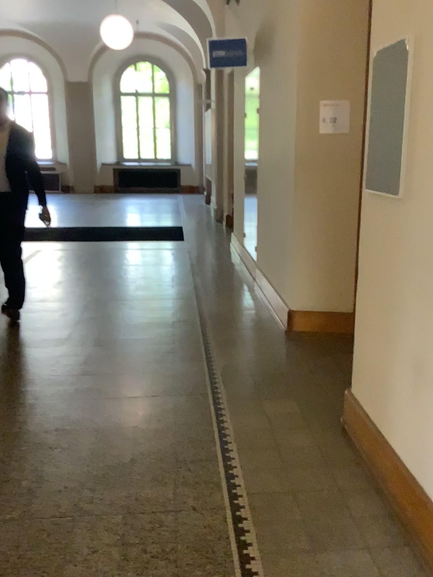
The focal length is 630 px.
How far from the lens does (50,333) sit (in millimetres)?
4862

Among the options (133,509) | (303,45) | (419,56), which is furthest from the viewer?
(303,45)

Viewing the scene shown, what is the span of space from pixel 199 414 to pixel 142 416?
0.31 meters

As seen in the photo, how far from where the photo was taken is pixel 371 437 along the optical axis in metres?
2.80

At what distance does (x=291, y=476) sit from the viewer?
2.78 metres

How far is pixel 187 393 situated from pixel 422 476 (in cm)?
171

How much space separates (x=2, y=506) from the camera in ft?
8.45

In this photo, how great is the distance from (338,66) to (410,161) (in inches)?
89.9

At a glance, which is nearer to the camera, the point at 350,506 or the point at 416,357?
the point at 416,357

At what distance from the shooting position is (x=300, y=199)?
15.1 ft

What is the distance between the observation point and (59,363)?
4.23 m

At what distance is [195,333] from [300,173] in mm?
1448

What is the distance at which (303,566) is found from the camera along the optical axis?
2.18 metres

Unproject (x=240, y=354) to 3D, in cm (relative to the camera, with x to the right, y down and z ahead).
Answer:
(17, 46, 440)

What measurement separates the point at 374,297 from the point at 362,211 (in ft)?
1.42

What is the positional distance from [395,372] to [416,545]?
0.66 m

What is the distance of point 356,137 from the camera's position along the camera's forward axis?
14.8 ft

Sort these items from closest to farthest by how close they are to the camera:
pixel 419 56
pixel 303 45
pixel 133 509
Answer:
1. pixel 419 56
2. pixel 133 509
3. pixel 303 45

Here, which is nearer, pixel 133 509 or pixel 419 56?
pixel 419 56

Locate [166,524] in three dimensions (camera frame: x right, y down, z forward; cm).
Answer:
(-19, 91, 244)

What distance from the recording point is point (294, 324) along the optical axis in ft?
16.0

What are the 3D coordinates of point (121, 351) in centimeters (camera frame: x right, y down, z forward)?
(-67, 45, 447)

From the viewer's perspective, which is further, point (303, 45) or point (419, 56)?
point (303, 45)
